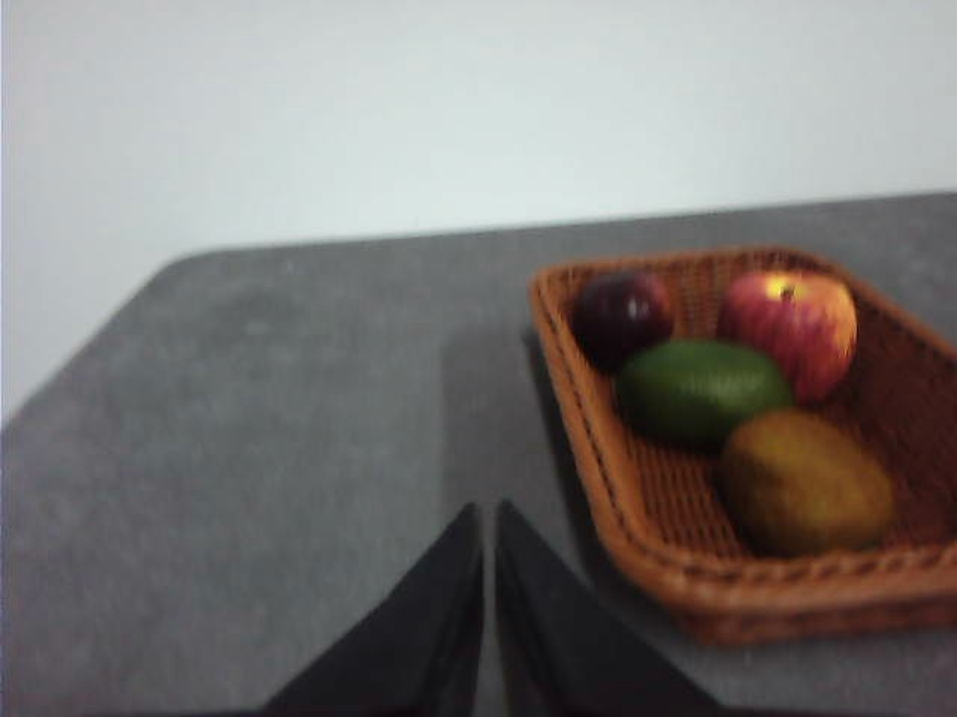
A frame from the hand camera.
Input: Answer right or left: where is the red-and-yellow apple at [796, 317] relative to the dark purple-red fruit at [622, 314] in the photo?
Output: Right
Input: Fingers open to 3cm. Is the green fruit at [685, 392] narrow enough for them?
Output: Nope
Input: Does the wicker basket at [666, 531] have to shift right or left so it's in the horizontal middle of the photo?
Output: Left
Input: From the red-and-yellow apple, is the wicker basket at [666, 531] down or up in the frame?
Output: Down
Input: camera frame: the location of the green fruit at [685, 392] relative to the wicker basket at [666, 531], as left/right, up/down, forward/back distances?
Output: 1.5cm to the right, 6.0cm up and 2.3cm forward
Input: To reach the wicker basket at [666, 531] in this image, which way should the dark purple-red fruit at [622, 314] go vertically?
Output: Down
